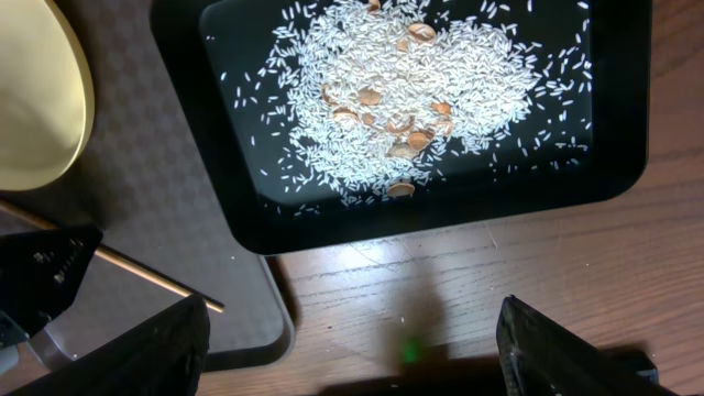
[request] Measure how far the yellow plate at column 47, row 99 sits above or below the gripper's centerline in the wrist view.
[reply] Approximately 2.4 cm up.
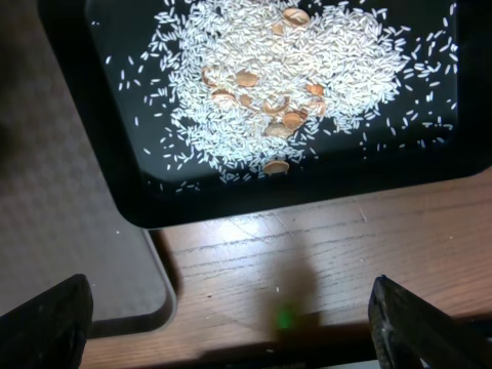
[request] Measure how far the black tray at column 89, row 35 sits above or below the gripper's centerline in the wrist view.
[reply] Approximately 6.9 cm up.
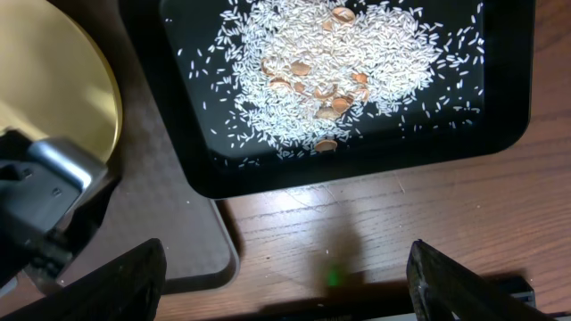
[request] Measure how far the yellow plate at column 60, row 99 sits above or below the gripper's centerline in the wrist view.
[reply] Approximately 0.6 cm up.
